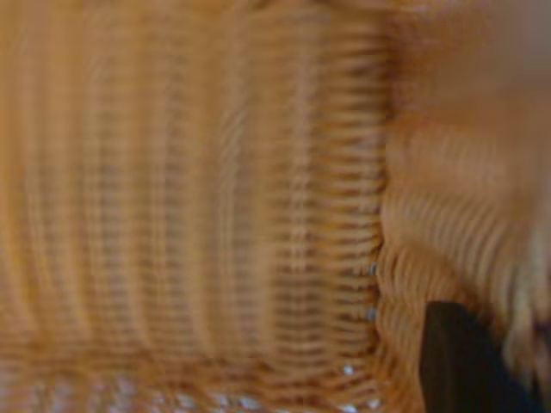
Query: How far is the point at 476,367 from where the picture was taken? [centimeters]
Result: 9 cm
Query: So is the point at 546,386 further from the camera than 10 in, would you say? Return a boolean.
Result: False
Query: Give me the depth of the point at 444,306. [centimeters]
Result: 12 cm
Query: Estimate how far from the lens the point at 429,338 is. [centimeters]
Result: 12 cm
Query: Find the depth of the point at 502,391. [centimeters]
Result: 9 cm
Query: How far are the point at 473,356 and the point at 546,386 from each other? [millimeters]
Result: 23 mm
